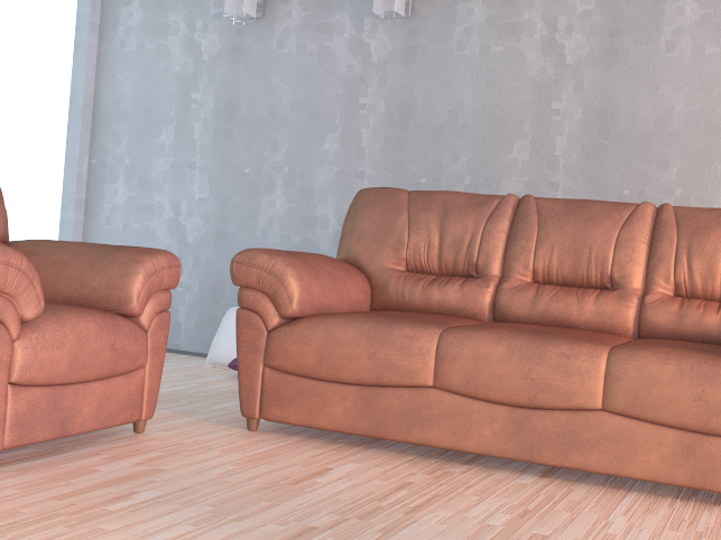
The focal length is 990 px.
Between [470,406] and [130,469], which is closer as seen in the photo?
[130,469]

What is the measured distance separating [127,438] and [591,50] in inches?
115

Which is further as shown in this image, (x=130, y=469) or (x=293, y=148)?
(x=293, y=148)

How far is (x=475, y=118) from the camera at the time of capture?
199 inches

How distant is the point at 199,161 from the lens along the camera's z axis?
5.72 metres

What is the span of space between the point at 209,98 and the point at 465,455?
3.04m

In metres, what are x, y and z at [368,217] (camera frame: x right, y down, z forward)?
(0.03, -0.22, 4.19)

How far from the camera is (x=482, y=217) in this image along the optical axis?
4.01 m

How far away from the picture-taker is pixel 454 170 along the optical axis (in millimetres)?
5093

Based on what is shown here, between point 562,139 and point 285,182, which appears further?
point 285,182

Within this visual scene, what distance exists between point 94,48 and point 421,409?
3.69 m

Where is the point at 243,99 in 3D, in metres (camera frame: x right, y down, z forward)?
(-0.65, -0.96, 5.61)

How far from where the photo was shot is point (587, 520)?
2.67m

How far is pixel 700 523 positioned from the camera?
2.72 meters

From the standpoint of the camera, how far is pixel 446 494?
2849 millimetres

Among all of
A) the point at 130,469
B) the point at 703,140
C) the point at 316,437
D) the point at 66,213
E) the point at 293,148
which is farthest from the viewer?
the point at 66,213

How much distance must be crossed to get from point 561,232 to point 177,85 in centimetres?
282

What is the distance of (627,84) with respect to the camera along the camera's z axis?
4.74 m

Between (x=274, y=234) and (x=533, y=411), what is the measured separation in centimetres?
266

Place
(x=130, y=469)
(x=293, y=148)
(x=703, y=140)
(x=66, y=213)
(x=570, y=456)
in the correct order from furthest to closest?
1. (x=66, y=213)
2. (x=293, y=148)
3. (x=703, y=140)
4. (x=570, y=456)
5. (x=130, y=469)

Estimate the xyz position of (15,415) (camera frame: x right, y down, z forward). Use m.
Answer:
(-0.95, 0.40, 2.80)

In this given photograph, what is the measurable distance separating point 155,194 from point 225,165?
1.62 ft

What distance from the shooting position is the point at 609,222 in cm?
380
